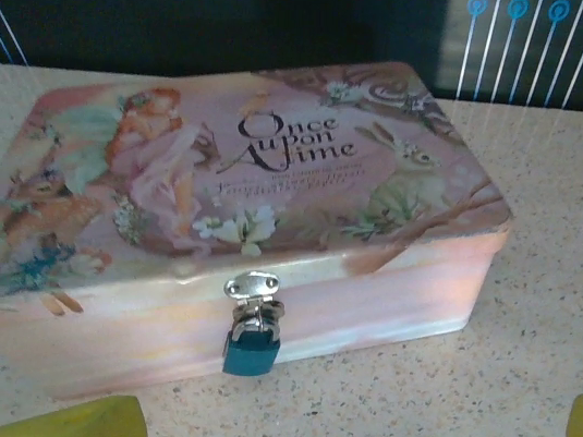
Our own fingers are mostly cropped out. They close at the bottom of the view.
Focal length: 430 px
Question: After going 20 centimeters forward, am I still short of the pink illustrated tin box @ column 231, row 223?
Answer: no

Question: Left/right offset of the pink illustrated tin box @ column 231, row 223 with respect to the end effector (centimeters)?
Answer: 5.4 left

